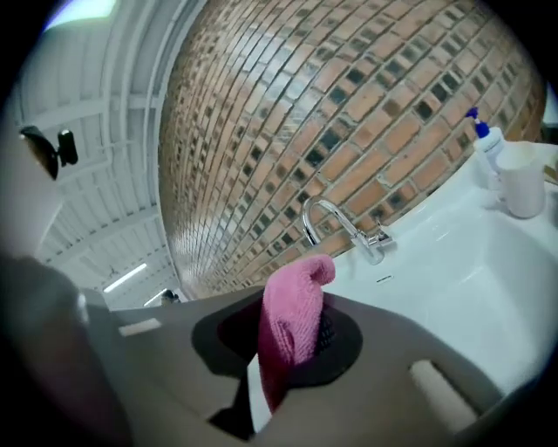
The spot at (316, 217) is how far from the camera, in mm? 426 mm
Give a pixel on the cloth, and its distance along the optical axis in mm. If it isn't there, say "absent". (292, 320), 70 mm
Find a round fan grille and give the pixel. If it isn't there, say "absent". absent
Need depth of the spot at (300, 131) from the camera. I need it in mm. 337 mm
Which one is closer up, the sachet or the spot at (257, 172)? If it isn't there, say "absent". absent
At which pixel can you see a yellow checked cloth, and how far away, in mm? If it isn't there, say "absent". absent
